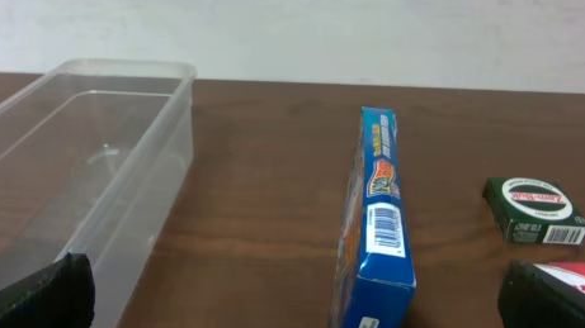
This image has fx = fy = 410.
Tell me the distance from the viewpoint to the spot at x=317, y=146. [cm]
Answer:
About 46.8 cm
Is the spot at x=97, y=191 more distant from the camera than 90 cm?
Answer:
No
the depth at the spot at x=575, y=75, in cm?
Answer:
About 58.7 cm
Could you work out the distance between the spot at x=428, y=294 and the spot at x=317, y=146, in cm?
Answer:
About 21.3 cm
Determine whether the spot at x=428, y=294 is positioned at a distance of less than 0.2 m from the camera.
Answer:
No
